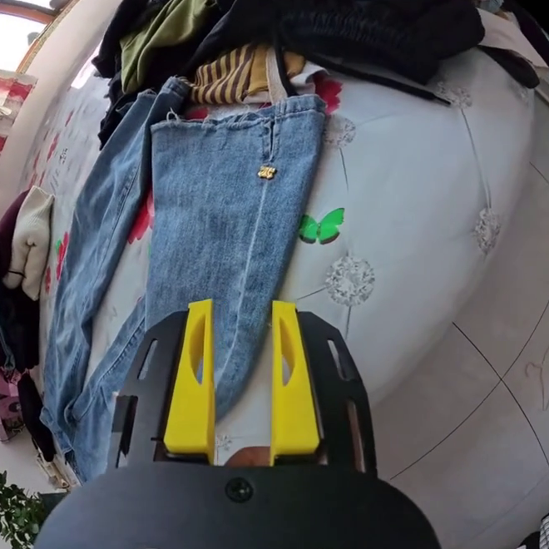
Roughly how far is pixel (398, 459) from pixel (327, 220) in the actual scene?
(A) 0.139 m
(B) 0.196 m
(B)
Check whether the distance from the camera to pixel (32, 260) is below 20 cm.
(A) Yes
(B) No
(B)
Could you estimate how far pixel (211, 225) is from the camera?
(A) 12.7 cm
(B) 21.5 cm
(B)
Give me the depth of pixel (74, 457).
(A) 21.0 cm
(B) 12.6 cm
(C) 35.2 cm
(C)
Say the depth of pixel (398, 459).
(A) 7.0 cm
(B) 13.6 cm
(B)
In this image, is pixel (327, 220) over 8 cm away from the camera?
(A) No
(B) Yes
(B)
